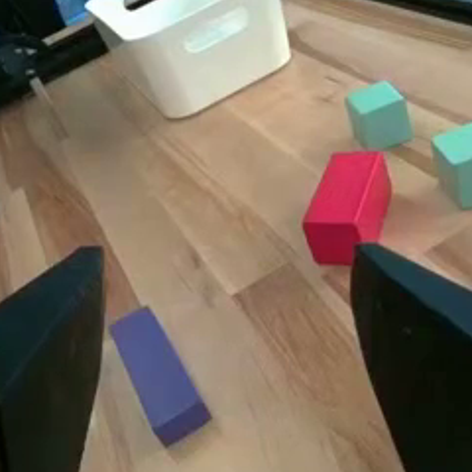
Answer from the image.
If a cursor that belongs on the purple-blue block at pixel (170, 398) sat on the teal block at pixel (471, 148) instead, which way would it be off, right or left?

right

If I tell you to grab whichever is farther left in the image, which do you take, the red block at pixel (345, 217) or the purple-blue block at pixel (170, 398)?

the purple-blue block

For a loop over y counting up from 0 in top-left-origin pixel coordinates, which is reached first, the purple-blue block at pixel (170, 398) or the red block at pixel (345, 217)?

the red block

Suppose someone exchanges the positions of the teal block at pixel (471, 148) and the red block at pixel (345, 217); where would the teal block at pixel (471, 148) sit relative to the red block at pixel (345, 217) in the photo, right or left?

left

